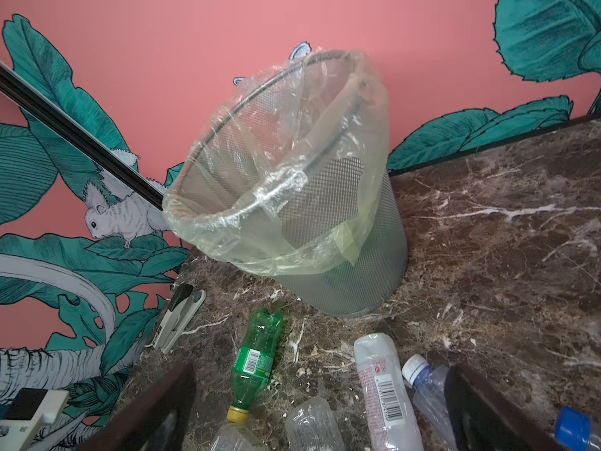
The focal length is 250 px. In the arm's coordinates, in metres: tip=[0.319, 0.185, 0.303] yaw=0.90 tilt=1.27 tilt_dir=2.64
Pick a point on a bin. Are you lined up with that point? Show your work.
Bin: pixel (350, 250)
Spot straight below the gripper: (442, 450)
Gap right in the picture ≈ -0.016 m
Gap up in the picture ≈ 0.141 m
Picture right, in the arm's axes = (cos(yaw), sin(yaw)) = (cos(0.90), sin(0.90)) = (0.622, 0.783)
Picture up, in the arm's axes = (-sin(yaw), cos(yaw)) = (-0.783, 0.622)
Move = gap right · picture right + gap up · picture up = -0.016 · (0.622, 0.783) + 0.141 · (-0.783, 0.622) = (-0.120, 0.075) m
New position = tip + move = (0.319, 0.185) + (-0.120, 0.075) = (0.199, 0.260) m
Length of the move = √((-0.120)² + 0.075²) = 0.142 m
Lined up (within 0.02 m)? 0.142 ≥ 0.02, so no
